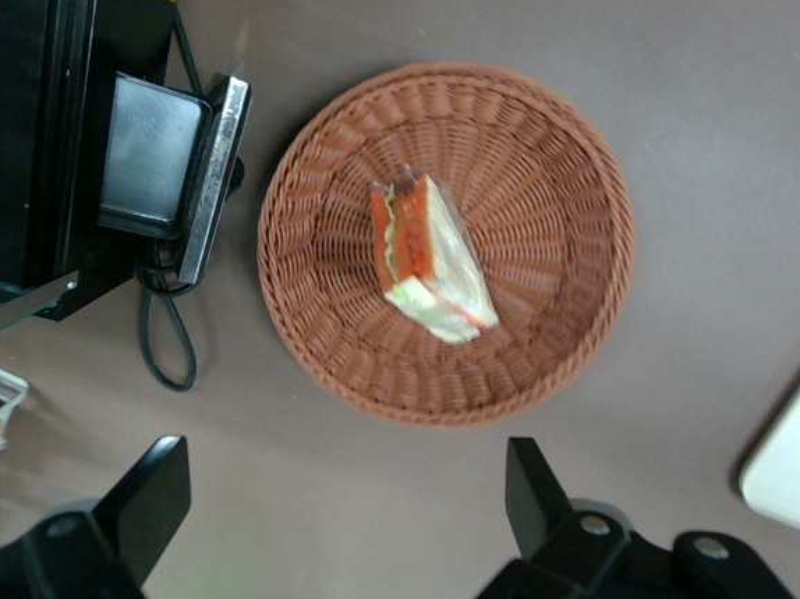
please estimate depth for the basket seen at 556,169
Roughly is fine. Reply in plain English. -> In this image, the depth of the basket seen at 556,169 is roughly 43 cm.
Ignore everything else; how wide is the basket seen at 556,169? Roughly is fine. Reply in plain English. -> To fit around the basket seen at 556,169, the fingers should spread 29 cm.
